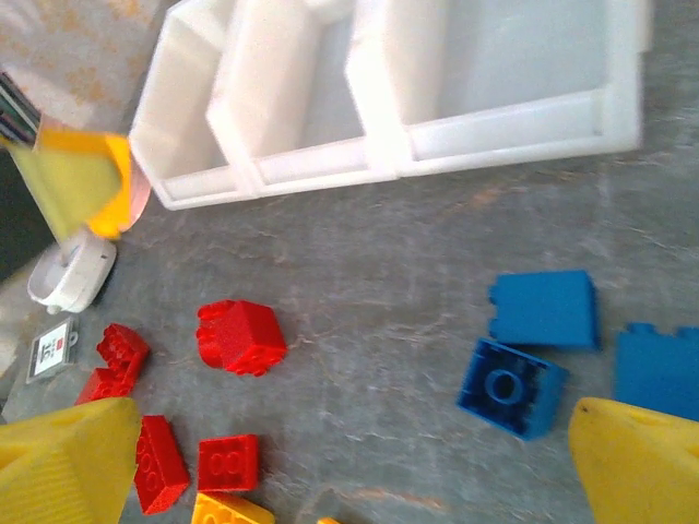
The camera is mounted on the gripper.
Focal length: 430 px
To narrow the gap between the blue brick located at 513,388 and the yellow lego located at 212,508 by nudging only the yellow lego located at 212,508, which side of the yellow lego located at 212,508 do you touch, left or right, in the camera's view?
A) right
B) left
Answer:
B
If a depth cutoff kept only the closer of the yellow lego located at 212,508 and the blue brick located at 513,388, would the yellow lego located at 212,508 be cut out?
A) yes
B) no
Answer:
A
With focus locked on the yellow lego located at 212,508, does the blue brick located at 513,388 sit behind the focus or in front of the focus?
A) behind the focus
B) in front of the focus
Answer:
B
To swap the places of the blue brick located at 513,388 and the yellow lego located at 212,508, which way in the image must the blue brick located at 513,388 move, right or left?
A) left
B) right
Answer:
A
